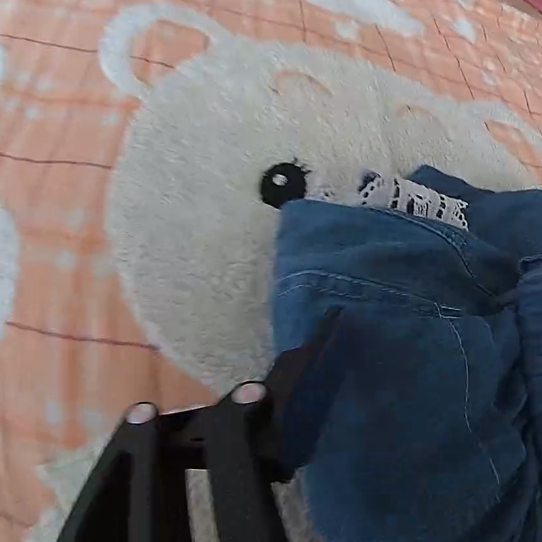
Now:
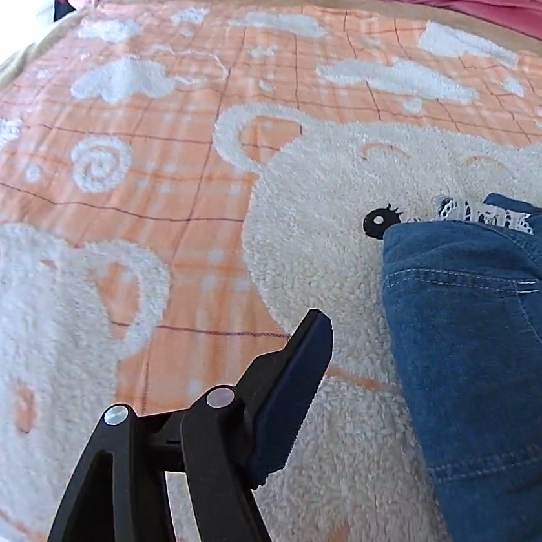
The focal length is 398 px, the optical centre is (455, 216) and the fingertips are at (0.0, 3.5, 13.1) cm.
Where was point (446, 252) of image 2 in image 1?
[358, 255]
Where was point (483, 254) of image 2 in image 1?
[404, 260]
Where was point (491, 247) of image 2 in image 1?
[417, 250]
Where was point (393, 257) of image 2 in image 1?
[289, 248]
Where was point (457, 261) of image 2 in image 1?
[369, 269]
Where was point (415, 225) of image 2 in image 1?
[324, 206]
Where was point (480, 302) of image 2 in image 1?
[391, 322]
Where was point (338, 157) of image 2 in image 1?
[243, 85]
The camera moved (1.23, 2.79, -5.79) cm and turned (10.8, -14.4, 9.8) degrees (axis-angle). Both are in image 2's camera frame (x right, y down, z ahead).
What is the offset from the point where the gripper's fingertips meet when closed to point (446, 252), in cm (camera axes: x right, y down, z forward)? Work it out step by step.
In image 1: (358, 255)
Lens distortion: small
Without the rotation = (358, 255) rotated by (-10.8, 14.4, -9.8) degrees = (473, 339)
Parallax in y = 339 − 252 = 87 px
Pixels from centre = 339 − 216 = 123 px
Depth = (focal length × move down − pixels from centre × move ahead) ÷ parallax = (398 × 2.79 − 123 × (-5.79)) ÷ 87 = (1110.42 − (-712.17)) ÷ 87 = 1822.59 ÷ 87 = 20.9 cm
Right of the camera = (x − centre x) × depth ÷ focal length = (446 − 455) × 20.9 ÷ 398 = -0.5 cm
Down from the camera = (y − centre y) × depth ÷ focal length = (252 − 216) × 20.9 ÷ 398 = 1.9 cm
From the fingertips = (right, down, depth) − fingertips = (-0.5, 1.9, 20.9) − (0.0, 3.5, 13.1) = (-0.5, -1.6, 7.8) cm
Would closing now pinch that exact spot? no
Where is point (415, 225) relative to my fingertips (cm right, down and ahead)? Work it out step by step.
In image 1: (324, 206)
Lens distortion: small
Without the rotation = (324, 206) rotated by (-10.8, 14.4, -9.8) degrees = (433, 294)
Parallax in y = 294 − 225 = 69 px
Pixels from centre = 294 − 216 = 78 px
Depth = (focal length × move down − pixels from centre × move ahead) ÷ parallax = (398 × 2.79 − 78 × (-5.79)) ÷ 69 = (1110.42 − (-451.62)) ÷ 69 = 1562.04 ÷ 69 = 22.6 cm
Right of the camera = (x − centre x) × depth ÷ focal length = (415 − 455) × 22.6 ÷ 398 = -2.3 cm
Down from the camera = (y − centre y) × depth ÷ focal length = (225 − 216) × 22.6 ÷ 398 = 0.5 cm
From the fingertips = (right, down, depth) − fingertips = (-2.3, 0.5, 22.6) − (0.0, 3.5, 13.1) = (-2.3, -3.0, 9.5) cm
Would closing now pinch that exact spot? no
